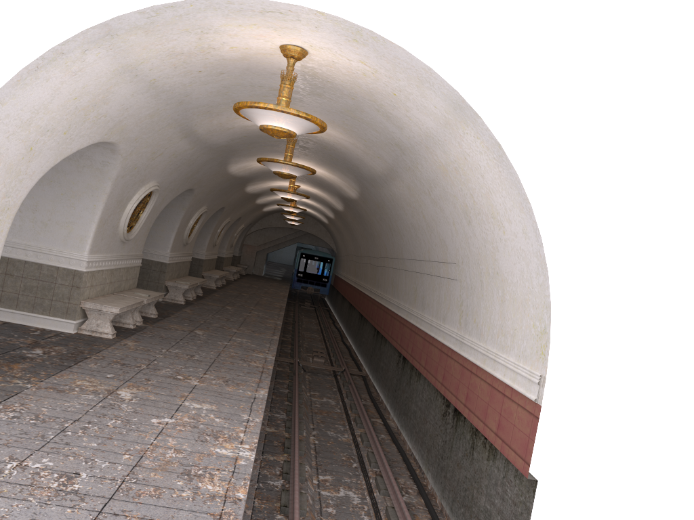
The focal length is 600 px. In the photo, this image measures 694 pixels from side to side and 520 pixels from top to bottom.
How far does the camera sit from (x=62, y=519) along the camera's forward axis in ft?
12.3

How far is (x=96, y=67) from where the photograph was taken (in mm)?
5805

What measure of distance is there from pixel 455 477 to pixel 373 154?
5057 millimetres

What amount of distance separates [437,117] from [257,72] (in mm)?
2451

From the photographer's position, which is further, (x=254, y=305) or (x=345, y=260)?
(x=345, y=260)

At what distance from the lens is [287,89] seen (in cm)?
631

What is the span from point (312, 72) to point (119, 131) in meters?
2.65

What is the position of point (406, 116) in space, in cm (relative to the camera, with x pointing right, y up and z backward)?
(69, 166, -691)

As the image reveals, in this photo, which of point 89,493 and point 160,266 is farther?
point 160,266

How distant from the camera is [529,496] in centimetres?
555

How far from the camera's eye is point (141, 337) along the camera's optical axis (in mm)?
10018

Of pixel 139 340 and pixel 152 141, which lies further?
pixel 139 340

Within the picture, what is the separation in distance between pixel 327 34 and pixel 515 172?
2198 millimetres

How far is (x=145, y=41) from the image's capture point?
5.76 m

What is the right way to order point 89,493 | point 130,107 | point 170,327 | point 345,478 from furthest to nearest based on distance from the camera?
point 170,327, point 345,478, point 130,107, point 89,493

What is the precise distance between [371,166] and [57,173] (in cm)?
508

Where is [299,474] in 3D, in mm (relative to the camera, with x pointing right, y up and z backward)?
(-615, -2802, -7851)

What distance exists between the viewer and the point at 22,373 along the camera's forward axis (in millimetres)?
6667

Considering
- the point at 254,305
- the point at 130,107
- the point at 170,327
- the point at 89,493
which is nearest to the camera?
the point at 89,493

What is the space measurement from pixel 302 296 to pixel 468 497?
34.9 meters

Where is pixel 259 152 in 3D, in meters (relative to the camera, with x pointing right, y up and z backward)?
(-1.92, 2.37, -13.23)

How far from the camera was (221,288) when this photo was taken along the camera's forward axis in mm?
22045

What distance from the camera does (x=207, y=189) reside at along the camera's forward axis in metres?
15.2
